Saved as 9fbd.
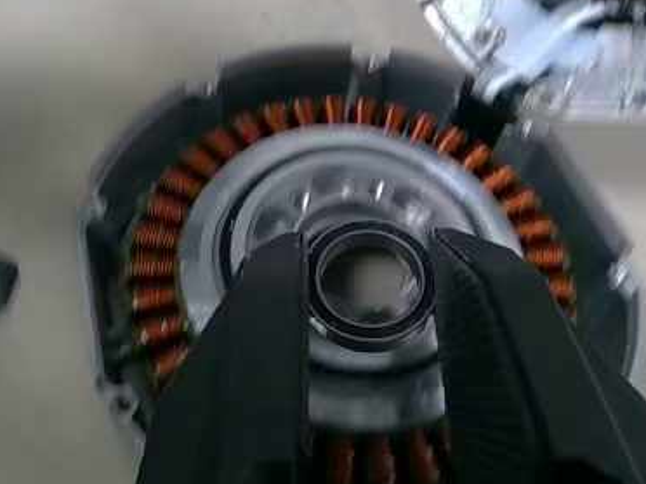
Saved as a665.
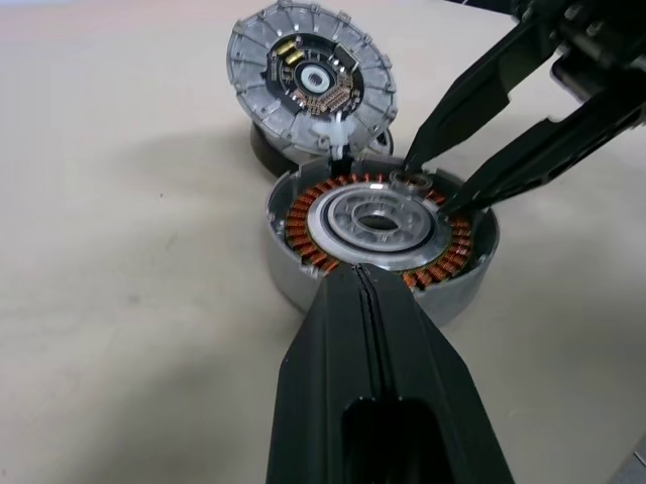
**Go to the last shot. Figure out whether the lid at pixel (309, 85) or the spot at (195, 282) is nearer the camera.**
The spot at (195, 282)

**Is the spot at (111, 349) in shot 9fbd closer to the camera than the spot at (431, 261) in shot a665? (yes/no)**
Yes

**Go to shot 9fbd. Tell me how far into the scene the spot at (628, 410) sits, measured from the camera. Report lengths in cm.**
6.7 cm

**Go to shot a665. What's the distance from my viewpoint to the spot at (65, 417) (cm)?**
11.1 cm

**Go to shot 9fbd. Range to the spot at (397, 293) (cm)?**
11.8 cm

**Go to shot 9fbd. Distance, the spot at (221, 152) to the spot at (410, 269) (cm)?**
4.1 cm

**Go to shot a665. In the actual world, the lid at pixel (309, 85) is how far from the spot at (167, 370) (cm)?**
14.7 cm

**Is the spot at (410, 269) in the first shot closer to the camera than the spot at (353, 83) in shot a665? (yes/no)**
Yes

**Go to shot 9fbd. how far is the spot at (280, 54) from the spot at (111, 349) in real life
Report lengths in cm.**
6.4 cm

